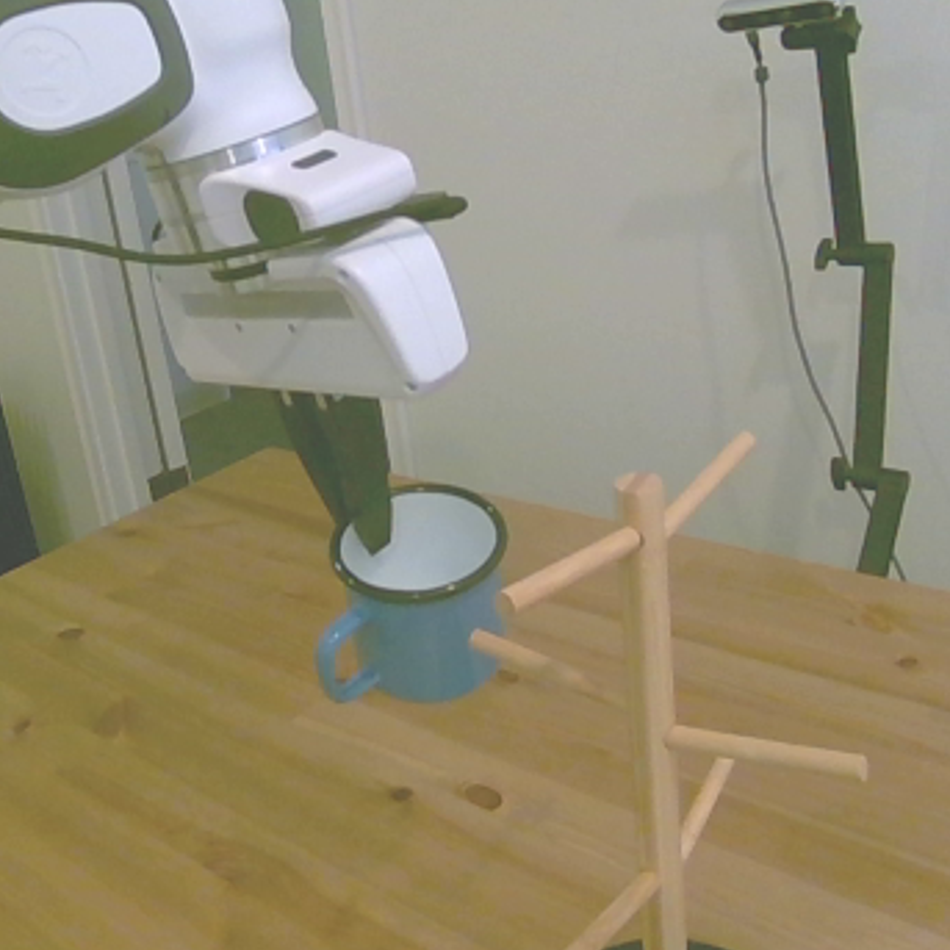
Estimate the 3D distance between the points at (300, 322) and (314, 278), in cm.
2.8
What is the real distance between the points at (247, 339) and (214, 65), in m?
0.142
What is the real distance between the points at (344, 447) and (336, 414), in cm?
1.9
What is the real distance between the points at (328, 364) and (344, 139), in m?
0.105
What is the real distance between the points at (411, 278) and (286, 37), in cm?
12.9
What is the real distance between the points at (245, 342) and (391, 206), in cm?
12.3
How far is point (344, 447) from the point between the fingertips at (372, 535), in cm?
6.4
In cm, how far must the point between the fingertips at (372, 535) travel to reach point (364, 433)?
6.5
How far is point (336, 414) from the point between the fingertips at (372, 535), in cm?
8.2
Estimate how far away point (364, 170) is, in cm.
46.7
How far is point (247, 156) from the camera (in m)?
0.479
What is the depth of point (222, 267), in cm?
51.8
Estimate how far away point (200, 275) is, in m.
0.554
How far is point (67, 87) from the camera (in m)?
0.420
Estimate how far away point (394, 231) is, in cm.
46.9
